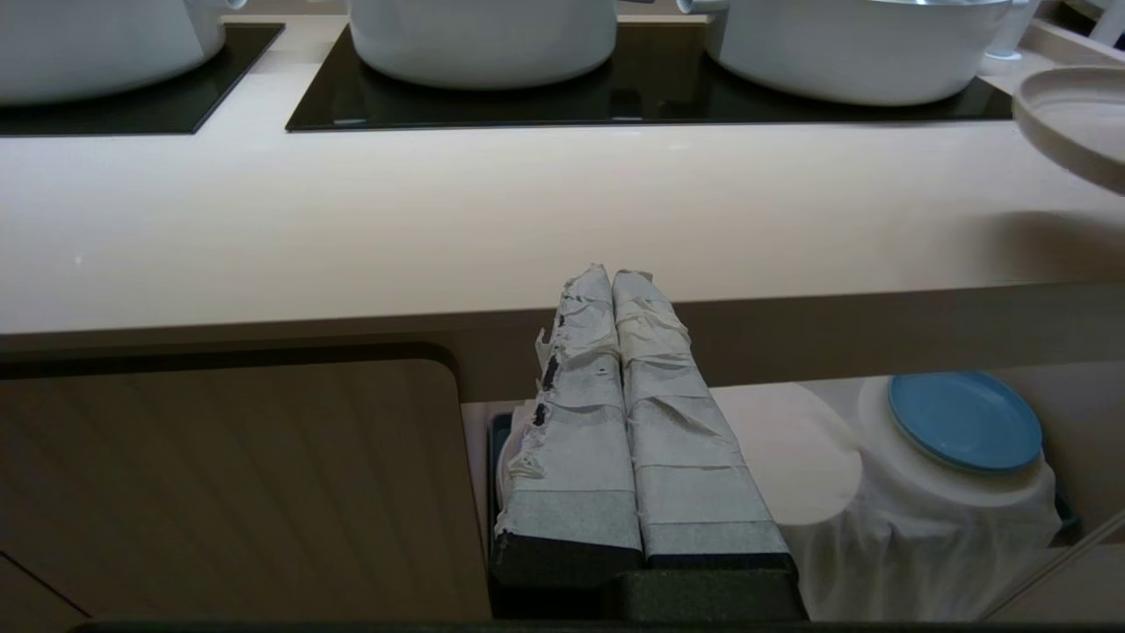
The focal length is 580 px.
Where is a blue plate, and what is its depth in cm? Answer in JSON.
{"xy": [967, 418], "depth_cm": 84.1}
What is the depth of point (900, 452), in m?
0.806
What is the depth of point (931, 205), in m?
0.489
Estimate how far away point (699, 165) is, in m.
0.526
